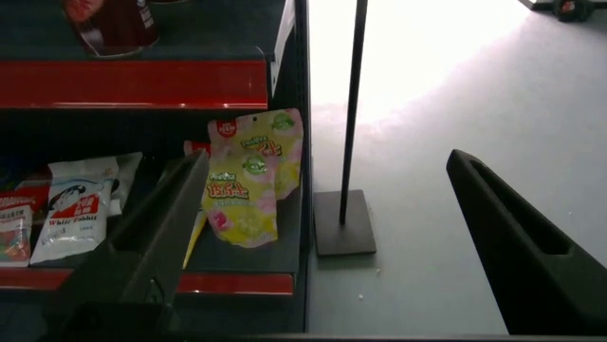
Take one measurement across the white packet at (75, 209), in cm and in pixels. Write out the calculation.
Real size ≈ 21.0 cm
Opposite edges: (66, 255), (85, 159)
Size in the image = √((85 - 66)² + (255 - 159)²) = 98 px
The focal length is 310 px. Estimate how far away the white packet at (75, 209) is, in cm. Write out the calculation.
Distance from the camera = focal length · real size / size in the image = 310 · 21.0 / 98 = 66.4 cm
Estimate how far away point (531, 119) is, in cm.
169.7
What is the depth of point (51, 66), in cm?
27.1
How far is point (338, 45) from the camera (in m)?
2.081
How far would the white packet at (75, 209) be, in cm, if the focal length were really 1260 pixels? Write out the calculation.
Distance from the camera = focal length · real size / size in the image = 1260 · 21.0 / 98 = 270.0 cm
